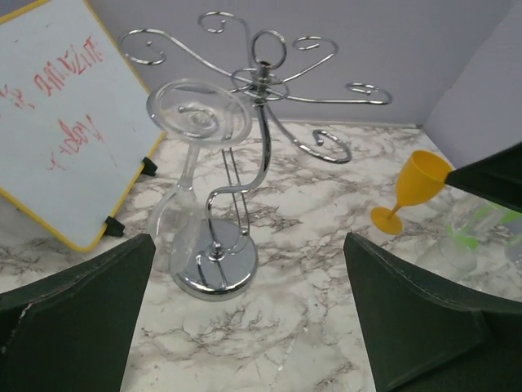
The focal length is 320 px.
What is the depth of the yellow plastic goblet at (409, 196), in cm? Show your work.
Real span ≈ 18.3 cm
Edges: (384, 231), (438, 156)
Span in the image = √((438 − 384)² + (231 − 156)²) = 92 px
Distance = focal length × real span ÷ span in the image = 320 × 18.3 ÷ 92 = 63.7 cm
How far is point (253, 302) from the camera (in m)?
0.501
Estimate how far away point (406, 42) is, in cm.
79.0
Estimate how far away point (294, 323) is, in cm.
49.4
